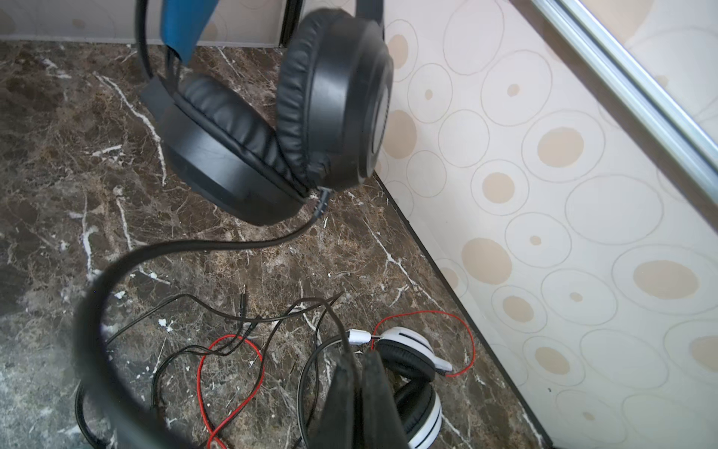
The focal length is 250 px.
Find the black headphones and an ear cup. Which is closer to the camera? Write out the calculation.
Black headphones: pixel (255, 169), depth ≈ 13.8 cm
Ear cup: pixel (402, 359), depth ≈ 38.0 cm
Compare the depths: 13.8 < 38.0
Closer: black headphones
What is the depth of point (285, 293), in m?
0.426
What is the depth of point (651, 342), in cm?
38.9
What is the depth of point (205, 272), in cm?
38.7
